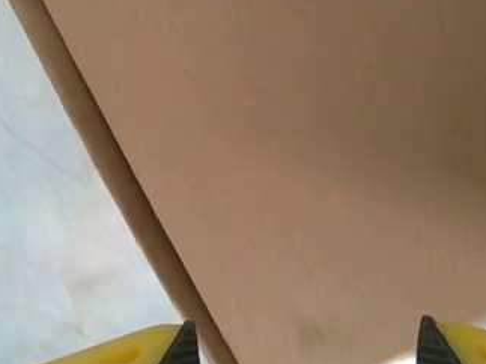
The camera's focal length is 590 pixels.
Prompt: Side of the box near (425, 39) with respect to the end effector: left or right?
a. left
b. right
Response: b.

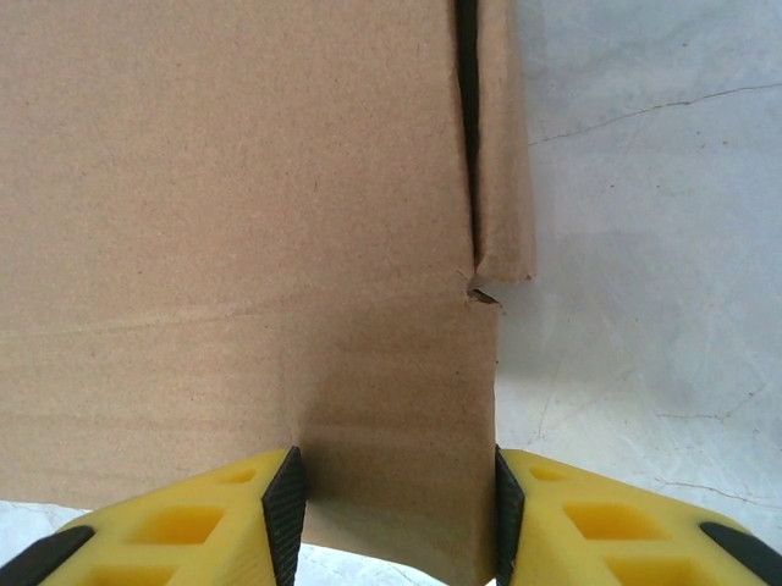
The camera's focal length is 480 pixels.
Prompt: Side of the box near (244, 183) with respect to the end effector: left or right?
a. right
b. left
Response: b.

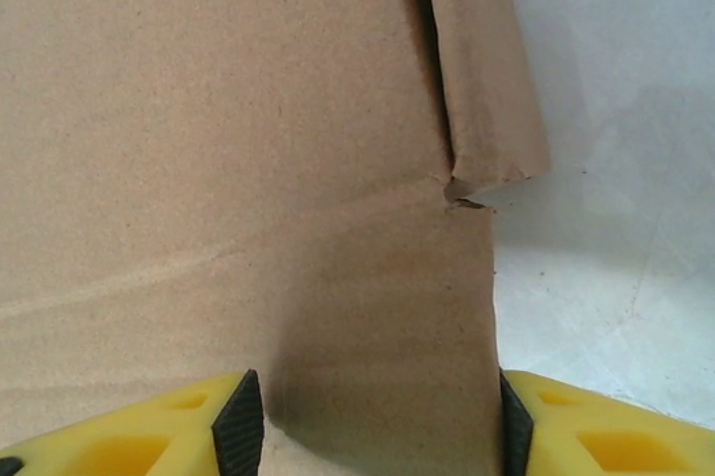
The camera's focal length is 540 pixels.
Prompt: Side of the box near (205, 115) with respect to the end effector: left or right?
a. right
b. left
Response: b.

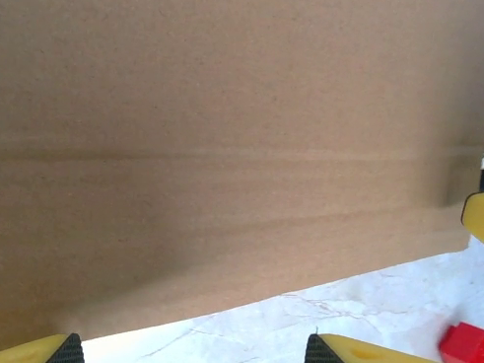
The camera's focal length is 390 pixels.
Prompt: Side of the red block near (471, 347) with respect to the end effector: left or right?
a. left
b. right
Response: b.

